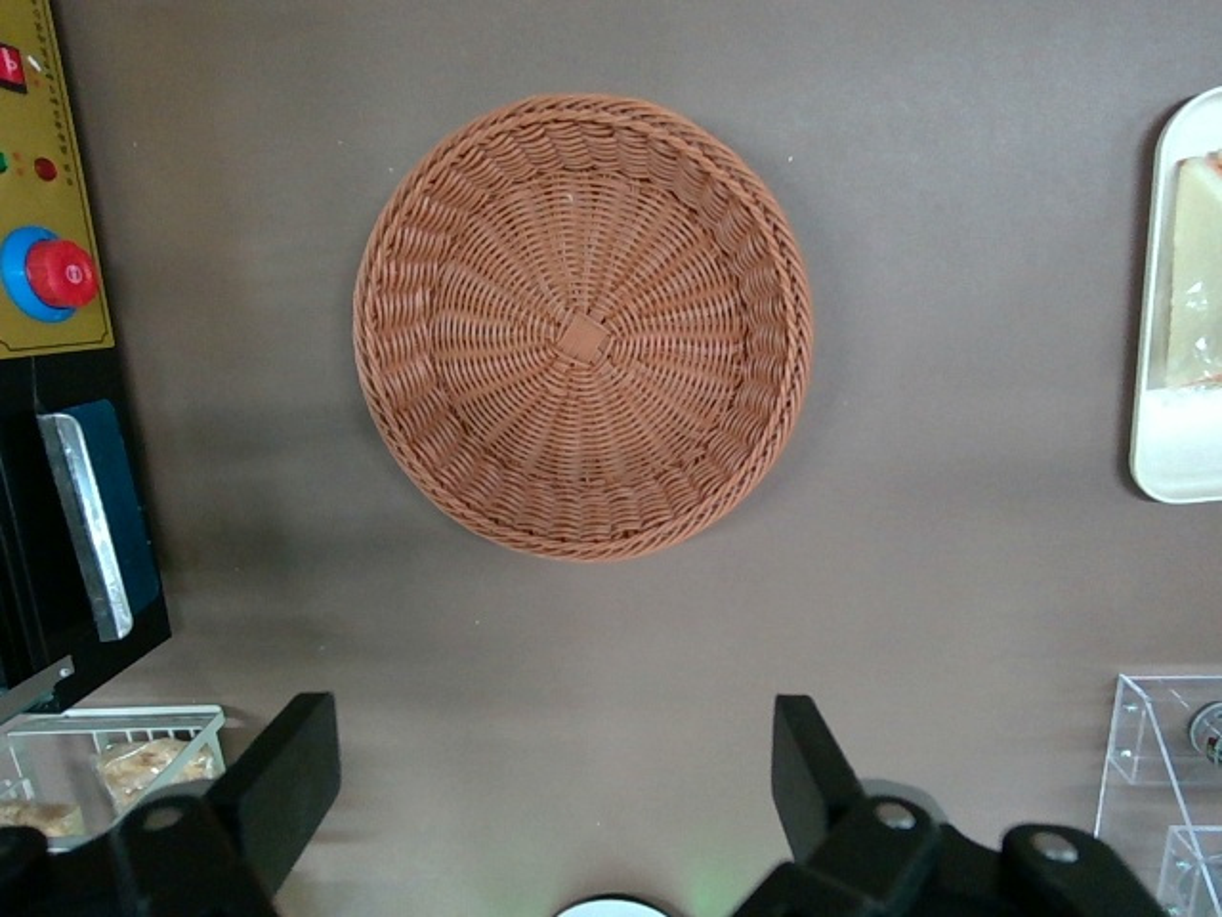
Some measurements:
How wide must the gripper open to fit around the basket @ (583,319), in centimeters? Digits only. 28.8
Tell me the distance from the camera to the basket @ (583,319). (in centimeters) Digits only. 50.1
